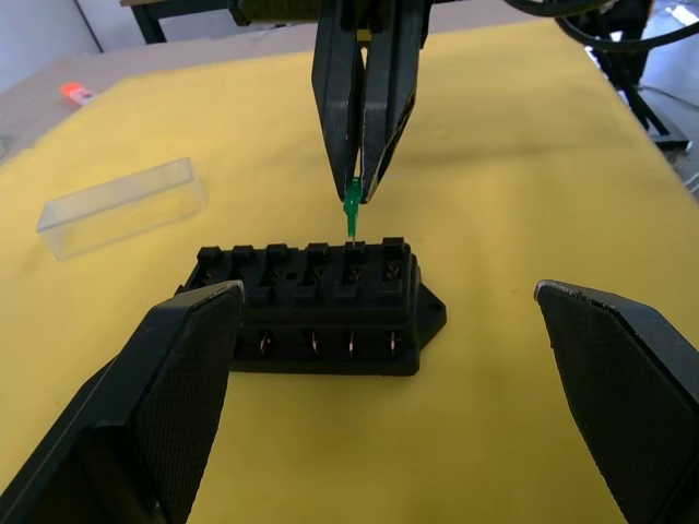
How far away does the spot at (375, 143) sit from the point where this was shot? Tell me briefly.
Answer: Seen from the camera, the spot at (375, 143) lies at a depth of 13.6 cm.
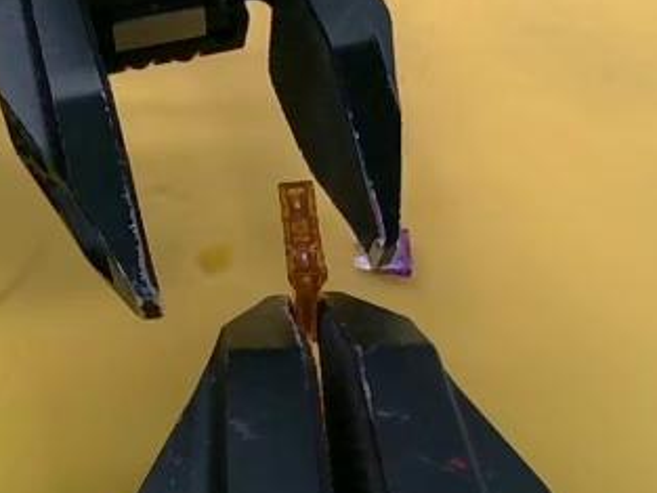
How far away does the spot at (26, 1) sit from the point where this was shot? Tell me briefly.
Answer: Seen from the camera, the spot at (26, 1) lies at a depth of 14.0 cm.
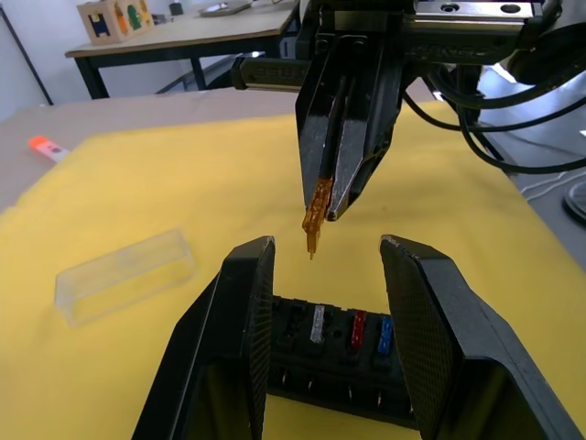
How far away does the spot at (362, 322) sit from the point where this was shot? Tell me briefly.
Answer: Seen from the camera, the spot at (362, 322) lies at a depth of 17.2 cm.
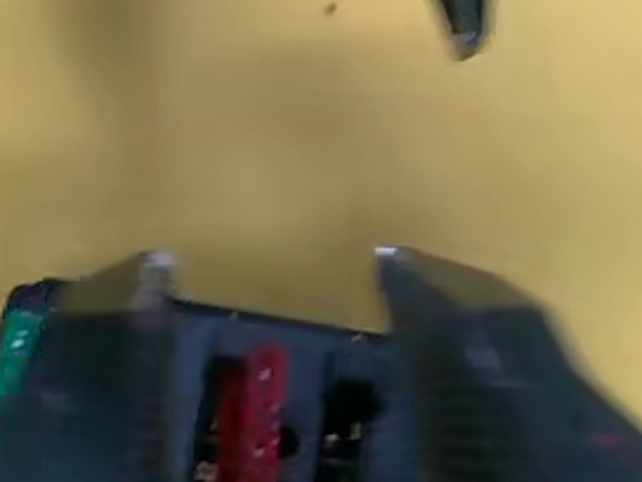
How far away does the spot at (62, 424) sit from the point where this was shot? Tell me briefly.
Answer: Seen from the camera, the spot at (62, 424) lies at a depth of 6.8 cm.
